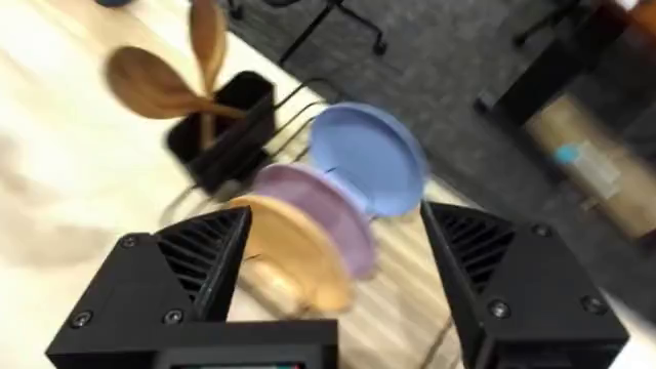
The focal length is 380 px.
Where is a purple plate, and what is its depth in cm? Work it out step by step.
Position in the image: (290, 182)
Edges: (269, 166), (374, 255)
Size in the image = sqrt((374 - 269)**2 + (255 - 166)**2) = 138 px
Real size ~ 15.9 cm
Distance = focal length * real size / size in the image = 380 * 15.9 / 138 = 43.8 cm
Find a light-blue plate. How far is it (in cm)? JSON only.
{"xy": [365, 149], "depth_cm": 50.8}
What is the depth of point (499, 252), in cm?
13.5
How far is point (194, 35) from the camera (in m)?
0.437
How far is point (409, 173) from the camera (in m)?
0.479
